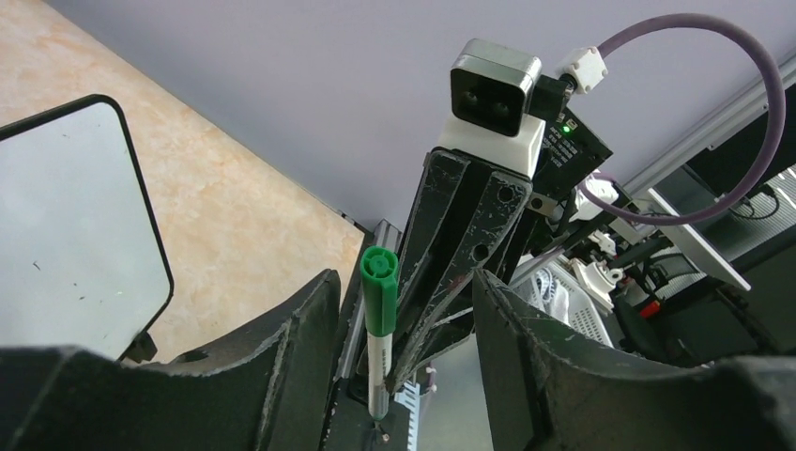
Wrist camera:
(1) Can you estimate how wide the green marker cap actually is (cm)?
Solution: 1.1 cm.
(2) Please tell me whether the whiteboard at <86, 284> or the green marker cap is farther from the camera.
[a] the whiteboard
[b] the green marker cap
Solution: a
